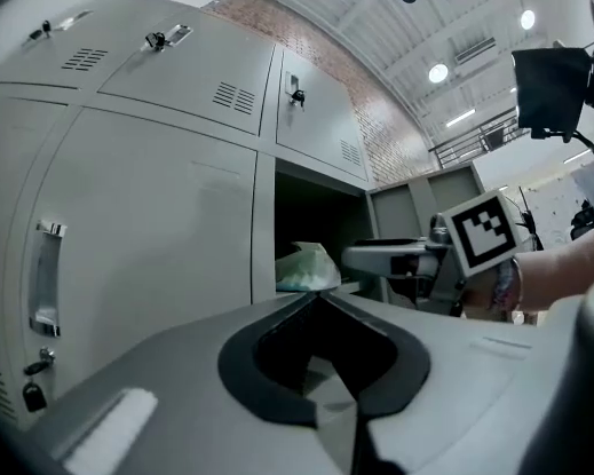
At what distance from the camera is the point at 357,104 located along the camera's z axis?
4.991 feet

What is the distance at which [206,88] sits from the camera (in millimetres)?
200

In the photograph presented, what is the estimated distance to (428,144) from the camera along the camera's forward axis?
142.82 inches

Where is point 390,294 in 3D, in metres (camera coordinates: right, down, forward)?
(0.194, 0.126, 0.331)

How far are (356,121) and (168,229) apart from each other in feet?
1.855

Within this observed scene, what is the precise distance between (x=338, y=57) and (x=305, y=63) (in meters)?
2.552

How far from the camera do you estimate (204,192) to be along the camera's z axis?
0.185m

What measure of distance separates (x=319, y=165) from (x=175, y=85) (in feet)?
0.920

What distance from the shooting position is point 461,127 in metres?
3.211

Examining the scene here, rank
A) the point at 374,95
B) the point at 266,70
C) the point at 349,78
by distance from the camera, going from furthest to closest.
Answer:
the point at 374,95
the point at 349,78
the point at 266,70

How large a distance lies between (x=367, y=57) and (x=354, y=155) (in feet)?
15.787

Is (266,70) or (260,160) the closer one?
(260,160)

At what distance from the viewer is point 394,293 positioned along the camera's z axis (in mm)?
327

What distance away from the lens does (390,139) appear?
1838mm

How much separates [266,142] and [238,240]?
162 mm

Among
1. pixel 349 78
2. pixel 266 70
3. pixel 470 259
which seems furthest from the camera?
pixel 349 78

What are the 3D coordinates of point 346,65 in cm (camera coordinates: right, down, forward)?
(69.4, -257.2, 177.5)

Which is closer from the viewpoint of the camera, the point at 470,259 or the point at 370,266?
the point at 470,259

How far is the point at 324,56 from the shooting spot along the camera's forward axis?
4.719 feet

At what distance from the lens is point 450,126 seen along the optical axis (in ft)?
11.389

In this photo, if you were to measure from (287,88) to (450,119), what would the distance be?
256.73 inches

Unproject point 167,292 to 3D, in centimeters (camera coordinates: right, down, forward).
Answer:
(-12.4, 5.6, 14.7)

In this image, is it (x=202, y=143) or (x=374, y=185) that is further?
(x=374, y=185)
